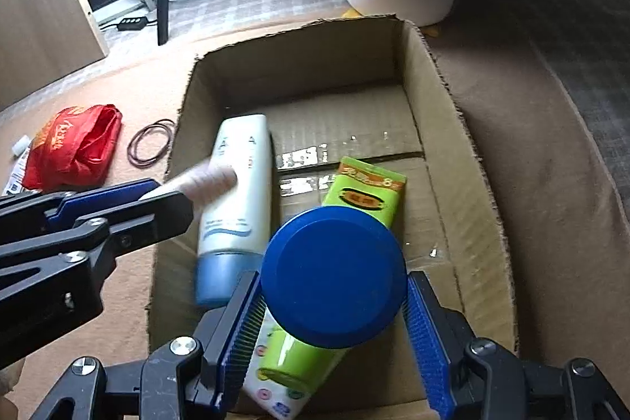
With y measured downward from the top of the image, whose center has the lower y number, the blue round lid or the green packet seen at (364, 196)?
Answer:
the green packet
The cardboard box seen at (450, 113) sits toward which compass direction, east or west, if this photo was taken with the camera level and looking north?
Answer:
east
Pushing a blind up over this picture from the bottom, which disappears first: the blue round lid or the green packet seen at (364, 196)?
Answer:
the blue round lid
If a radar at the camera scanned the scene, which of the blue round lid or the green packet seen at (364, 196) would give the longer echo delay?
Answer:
the green packet
